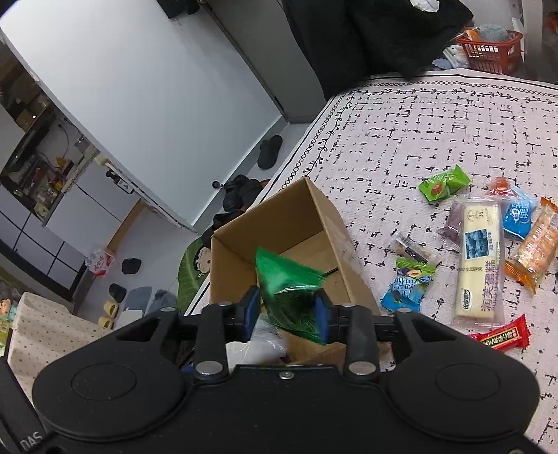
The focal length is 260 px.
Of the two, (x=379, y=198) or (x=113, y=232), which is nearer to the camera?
(x=379, y=198)

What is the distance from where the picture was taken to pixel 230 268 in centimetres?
33.7

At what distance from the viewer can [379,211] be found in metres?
0.328

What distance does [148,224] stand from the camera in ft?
6.177

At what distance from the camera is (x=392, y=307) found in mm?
246

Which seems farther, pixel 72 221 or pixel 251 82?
pixel 72 221

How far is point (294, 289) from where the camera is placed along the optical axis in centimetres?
12.4

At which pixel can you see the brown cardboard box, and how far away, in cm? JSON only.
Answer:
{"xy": [324, 224], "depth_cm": 23.3}

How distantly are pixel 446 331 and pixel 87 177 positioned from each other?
250.4 cm

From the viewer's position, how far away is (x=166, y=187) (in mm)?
1200

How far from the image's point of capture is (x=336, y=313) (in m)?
0.097

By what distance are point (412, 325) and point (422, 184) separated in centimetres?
28.1

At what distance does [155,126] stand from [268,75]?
715mm

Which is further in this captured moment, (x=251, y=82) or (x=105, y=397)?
(x=251, y=82)

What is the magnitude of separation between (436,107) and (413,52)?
0.557ft

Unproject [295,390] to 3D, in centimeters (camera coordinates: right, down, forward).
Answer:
(0.2, 3.6, 5.0)

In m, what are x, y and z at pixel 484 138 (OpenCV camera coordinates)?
(0.291, -0.135, 0.281)

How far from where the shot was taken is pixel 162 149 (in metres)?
1.130
